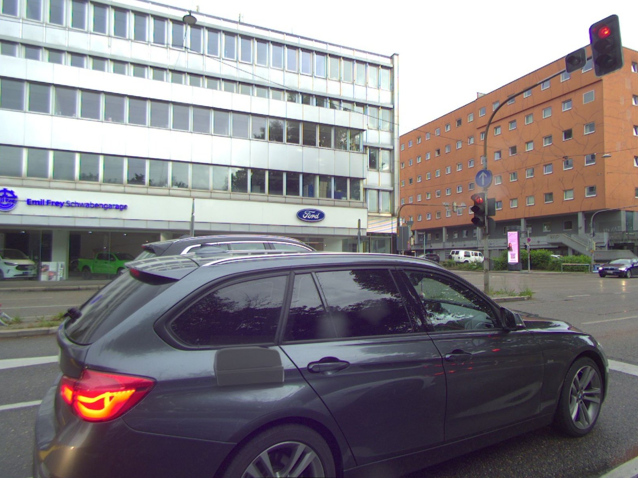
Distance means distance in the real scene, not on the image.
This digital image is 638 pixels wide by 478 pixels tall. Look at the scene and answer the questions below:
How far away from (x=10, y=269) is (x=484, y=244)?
6384 cm

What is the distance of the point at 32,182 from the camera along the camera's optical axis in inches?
806

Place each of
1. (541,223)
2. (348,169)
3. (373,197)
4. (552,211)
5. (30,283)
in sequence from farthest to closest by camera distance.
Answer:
1. (541,223)
2. (552,211)
3. (373,197)
4. (348,169)
5. (30,283)

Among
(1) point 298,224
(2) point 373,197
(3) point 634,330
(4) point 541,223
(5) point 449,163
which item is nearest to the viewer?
(3) point 634,330

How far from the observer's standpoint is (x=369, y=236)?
3815 centimetres

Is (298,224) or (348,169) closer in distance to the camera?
(298,224)

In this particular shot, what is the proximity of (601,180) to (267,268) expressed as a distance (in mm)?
60823

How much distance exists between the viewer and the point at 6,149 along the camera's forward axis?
2288 centimetres

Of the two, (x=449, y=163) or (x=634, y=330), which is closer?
(x=634, y=330)

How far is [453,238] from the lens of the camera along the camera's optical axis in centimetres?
7318

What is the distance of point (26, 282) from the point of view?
59.5ft

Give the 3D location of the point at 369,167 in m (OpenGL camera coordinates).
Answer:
(4.31, 5.91, -33.99)

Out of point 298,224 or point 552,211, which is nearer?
point 298,224

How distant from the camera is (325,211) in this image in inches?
1091

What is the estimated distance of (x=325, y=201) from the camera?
27869 mm

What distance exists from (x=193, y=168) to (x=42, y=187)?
28.2 feet

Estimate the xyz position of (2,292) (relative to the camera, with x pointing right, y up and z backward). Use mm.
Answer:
(-11763, -1919, -14030)

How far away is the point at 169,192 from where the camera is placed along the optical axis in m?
23.5

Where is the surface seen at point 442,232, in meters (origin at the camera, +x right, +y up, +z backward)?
(23.50, 1.11, -76.21)

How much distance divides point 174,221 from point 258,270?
23.1 metres

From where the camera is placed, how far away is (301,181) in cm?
3000

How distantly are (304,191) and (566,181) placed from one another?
1724 inches

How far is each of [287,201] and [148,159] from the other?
9.68 metres
